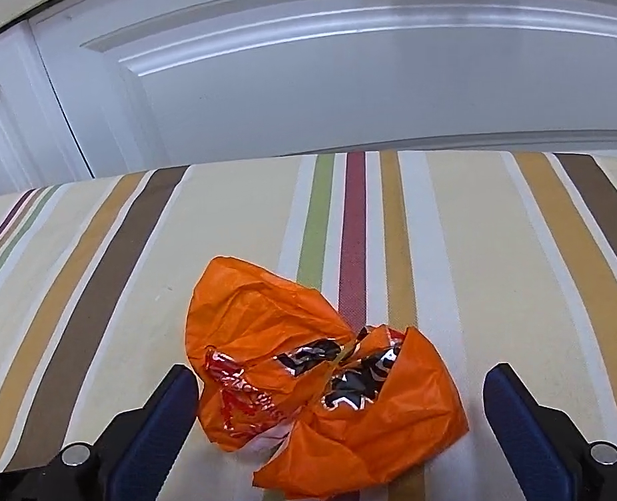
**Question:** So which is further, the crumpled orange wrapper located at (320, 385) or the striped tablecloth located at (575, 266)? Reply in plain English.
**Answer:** It would be the striped tablecloth.

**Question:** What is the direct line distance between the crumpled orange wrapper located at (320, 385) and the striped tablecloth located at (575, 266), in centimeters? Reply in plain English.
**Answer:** That's roughly 13.8 cm.

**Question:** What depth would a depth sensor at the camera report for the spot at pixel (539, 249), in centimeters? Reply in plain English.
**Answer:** 17.8 cm, roughly.

